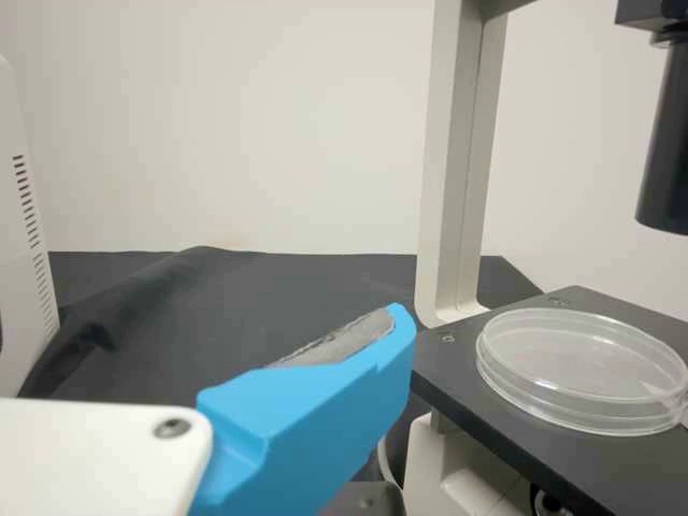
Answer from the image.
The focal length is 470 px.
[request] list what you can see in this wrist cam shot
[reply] A blue gripper finger, a clear round dish on a black platform, a pale upright stand, a black cylinder, a dark cloth and some white equipment.
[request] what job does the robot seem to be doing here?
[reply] It seems to be handling a clear round dish at a microscope-like stand, either placing it or picking it up.
[request] How far into the scene is the surface at (297, 314), counting from the camera? A rough figure will do. Use a full sentence.
[reply] From the lens, the surface at (297, 314) is about 75 cm away.
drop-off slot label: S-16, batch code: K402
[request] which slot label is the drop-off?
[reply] S-16
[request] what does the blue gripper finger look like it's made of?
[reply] It looks like blue plastic with a grey pad set into it.
